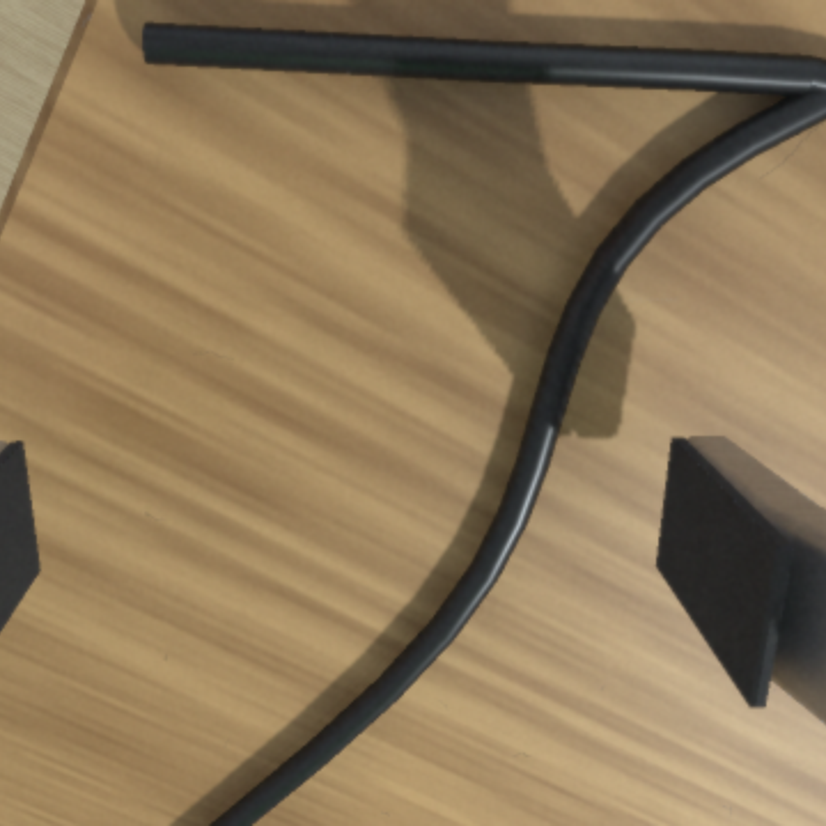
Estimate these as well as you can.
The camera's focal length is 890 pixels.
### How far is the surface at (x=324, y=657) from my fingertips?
Around 4.2 cm.

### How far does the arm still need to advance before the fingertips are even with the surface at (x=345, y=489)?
Around 1.6 cm.

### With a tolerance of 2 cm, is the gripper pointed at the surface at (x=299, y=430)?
Yes.

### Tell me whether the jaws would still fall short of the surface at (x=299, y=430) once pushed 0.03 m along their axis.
No.

